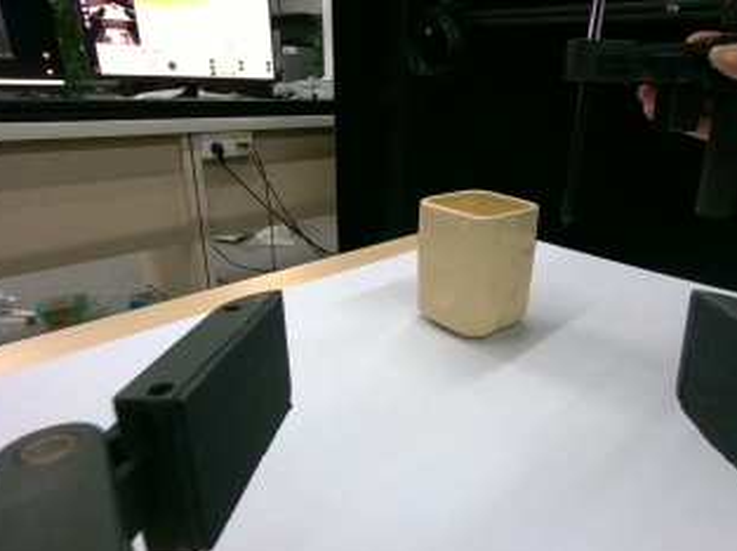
Jaw opening for the cream square cup located at (476, 262)? Reply in plain English.
From the image, the width of the cream square cup located at (476, 262) is estimated at 4 inches.

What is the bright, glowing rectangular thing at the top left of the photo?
It is a computer monitor that is switched on.

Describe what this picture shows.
A pale yellow, rounded-square cup stands on a white tabletop between two dark gripper jaws, with a desk and lit screens behind it and a hand holding a black device at the upper right.

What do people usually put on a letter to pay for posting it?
A postage stamp

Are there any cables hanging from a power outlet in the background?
Yes, dark cables hang from an outlet on the left side of the background.

